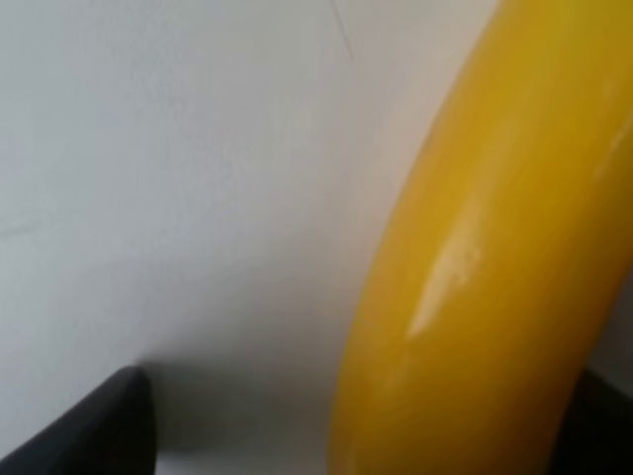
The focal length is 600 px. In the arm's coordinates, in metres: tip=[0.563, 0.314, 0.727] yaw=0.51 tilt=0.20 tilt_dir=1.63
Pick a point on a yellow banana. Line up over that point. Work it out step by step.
Yellow banana: at (499, 267)
Going straight down, the gripper lands at: (338, 387)
Gap right in the image: about 0.022 m
Gap up in the image: about 0.031 m
Image right, in the arm's axes = (cos(yaw), sin(yaw)) = (cos(0.51), sin(0.51)) = (0.873, 0.488)
Image up, in the arm's axes = (-sin(yaw), cos(yaw)) = (-0.488, 0.873)
Move = gap right * image right + gap up * image up = 0.022 * (0.873, 0.488) + 0.031 * (-0.488, 0.873) = (0.004, 0.038) m
Target = tip + move = (0.563, 0.314) + (0.004, 0.038) = (0.567, 0.352) m
Length of the move = sqrt(0.004^2 + 0.038^2) = 0.038 m
Lined up already (within 0.02 m)? 0.038 >= 0.02, so no
